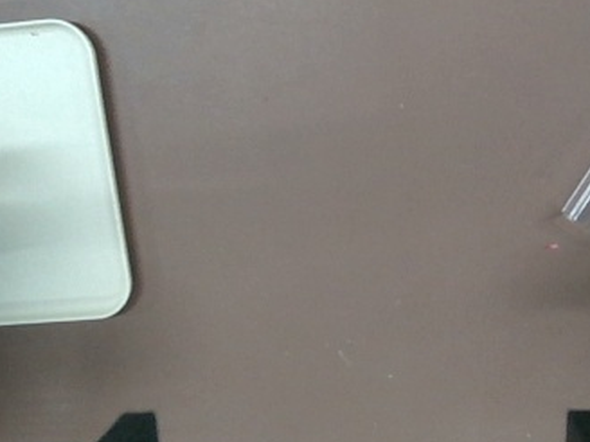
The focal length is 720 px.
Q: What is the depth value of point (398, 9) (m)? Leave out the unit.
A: 0.562
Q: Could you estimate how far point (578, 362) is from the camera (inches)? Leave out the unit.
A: 23.5
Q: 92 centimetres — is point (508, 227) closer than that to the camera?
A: Yes
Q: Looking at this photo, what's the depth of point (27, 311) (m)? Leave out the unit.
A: 0.691
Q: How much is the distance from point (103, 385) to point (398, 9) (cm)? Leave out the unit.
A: 42.7
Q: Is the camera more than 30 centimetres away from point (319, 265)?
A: Yes
